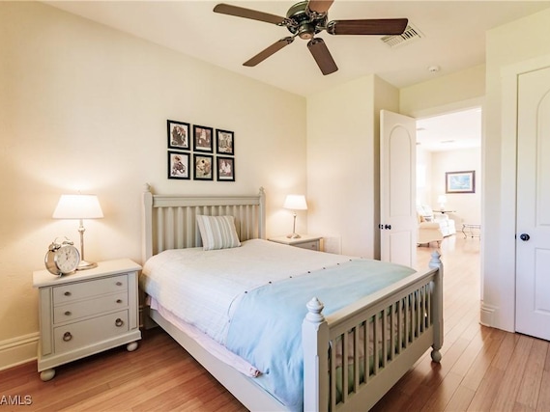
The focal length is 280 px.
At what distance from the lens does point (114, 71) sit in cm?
256

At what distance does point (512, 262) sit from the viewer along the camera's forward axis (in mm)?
2496

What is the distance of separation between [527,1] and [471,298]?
293 cm

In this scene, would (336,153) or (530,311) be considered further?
(336,153)

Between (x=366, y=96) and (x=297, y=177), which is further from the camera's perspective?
(x=297, y=177)

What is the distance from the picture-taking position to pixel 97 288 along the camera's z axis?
210 cm

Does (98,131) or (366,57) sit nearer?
(98,131)

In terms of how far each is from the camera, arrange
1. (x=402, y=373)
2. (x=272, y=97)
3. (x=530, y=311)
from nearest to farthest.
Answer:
(x=402, y=373)
(x=530, y=311)
(x=272, y=97)

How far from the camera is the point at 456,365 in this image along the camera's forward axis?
202 centimetres

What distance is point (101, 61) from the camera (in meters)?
2.49

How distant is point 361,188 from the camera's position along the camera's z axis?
361 cm

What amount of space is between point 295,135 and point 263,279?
2.83 m

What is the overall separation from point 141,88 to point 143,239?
4.81 ft

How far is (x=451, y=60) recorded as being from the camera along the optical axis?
10.3ft

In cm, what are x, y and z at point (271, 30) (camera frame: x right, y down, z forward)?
(-4, -158, 253)

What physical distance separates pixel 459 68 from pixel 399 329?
10.5 feet

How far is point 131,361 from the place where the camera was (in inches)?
84.2

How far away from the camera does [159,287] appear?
7.40 ft

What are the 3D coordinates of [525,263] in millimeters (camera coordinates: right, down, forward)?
(2172, 503, 2438)

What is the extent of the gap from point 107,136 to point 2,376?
1955mm

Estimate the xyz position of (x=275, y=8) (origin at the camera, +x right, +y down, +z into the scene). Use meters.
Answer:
(0.01, -1.59, 2.25)

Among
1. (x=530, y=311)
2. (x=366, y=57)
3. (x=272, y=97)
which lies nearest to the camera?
(x=530, y=311)

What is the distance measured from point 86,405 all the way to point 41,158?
5.94ft
